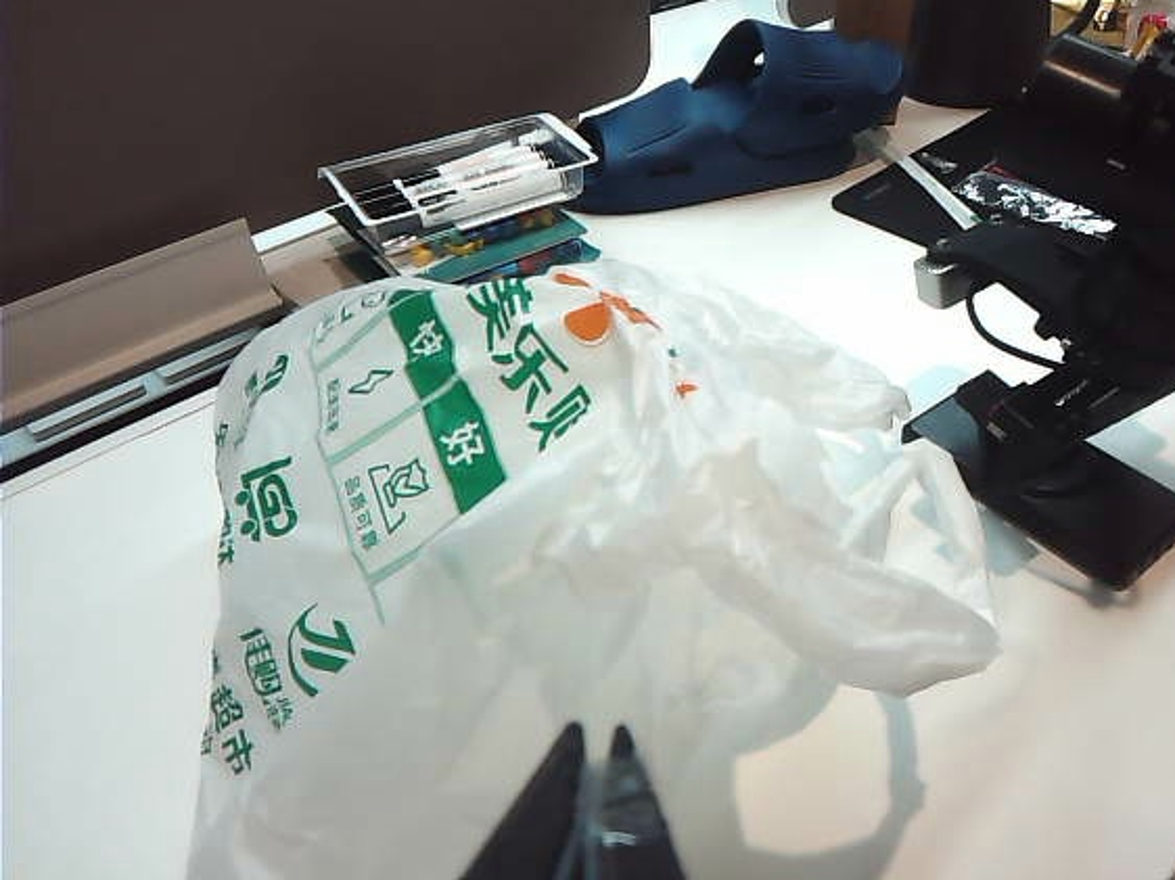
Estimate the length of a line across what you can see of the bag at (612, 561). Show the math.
Physical span ≈ 27.5 cm
Endpoints: (222, 594), (979, 531)
Apparent span = √((979 - 222)² + (594 - 531)²) = 760 px
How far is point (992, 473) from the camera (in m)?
0.501
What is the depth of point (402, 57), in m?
0.733
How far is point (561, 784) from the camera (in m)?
0.087
